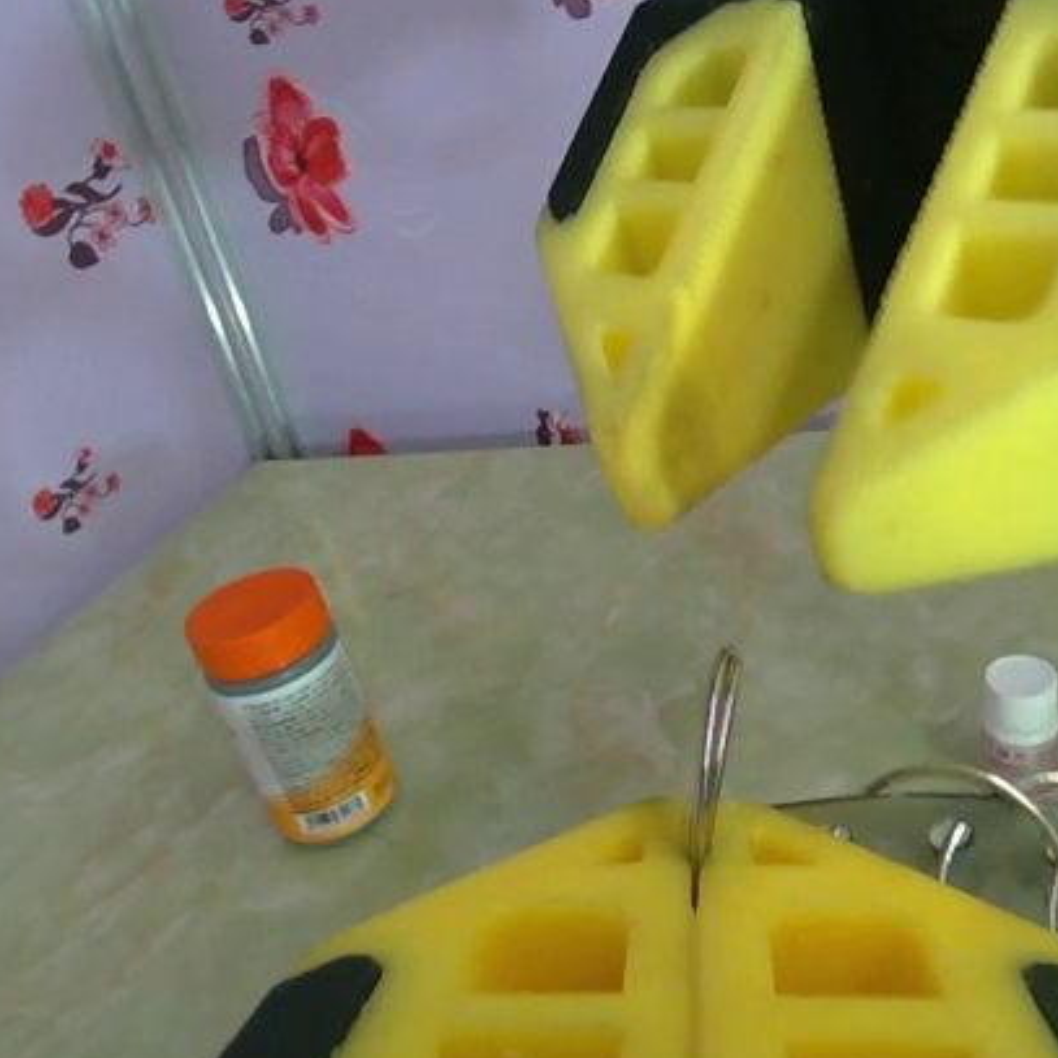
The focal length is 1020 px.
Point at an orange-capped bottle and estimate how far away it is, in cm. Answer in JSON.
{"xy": [263, 640], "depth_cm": 38.2}
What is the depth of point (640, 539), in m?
0.609
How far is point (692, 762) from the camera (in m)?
0.436
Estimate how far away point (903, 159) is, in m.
0.153
